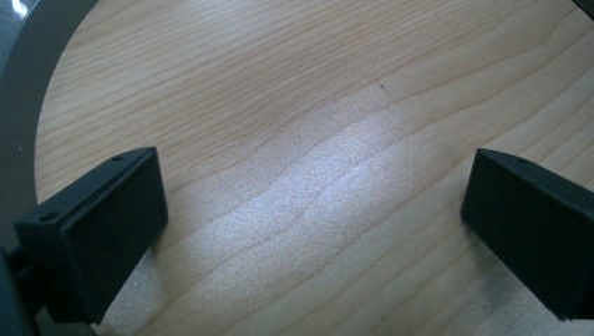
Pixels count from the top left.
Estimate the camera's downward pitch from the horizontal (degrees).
Approximately 67 degrees.

